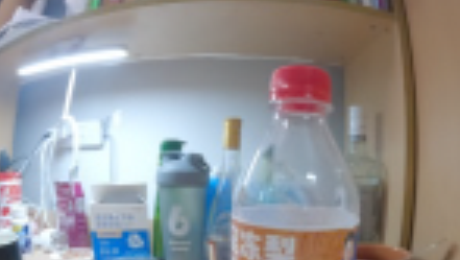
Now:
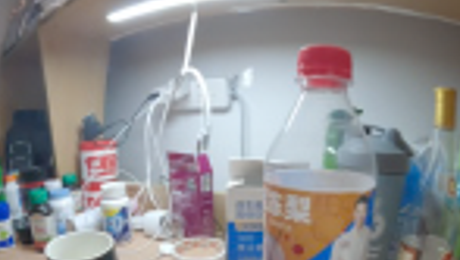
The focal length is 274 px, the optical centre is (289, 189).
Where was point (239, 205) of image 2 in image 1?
[98, 217]
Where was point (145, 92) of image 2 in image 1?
[41, 132]
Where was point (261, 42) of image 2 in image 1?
[126, 88]
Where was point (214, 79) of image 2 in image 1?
[91, 121]
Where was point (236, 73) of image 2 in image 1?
[108, 115]
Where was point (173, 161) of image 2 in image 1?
[59, 189]
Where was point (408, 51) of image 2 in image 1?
[242, 88]
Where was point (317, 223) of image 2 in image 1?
moved
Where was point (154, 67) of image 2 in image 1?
[49, 109]
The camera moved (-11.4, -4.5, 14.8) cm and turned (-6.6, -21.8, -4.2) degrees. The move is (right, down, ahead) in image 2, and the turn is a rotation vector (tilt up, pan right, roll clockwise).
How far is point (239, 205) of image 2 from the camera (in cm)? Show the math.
Same point in image 1: (98, 217)
Lens distortion: too large to triangulate
Depth: about 39.9 cm
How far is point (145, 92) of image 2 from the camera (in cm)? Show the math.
Same point in image 1: (41, 132)
Lens distortion: too large to triangulate
Depth: about 68.4 cm
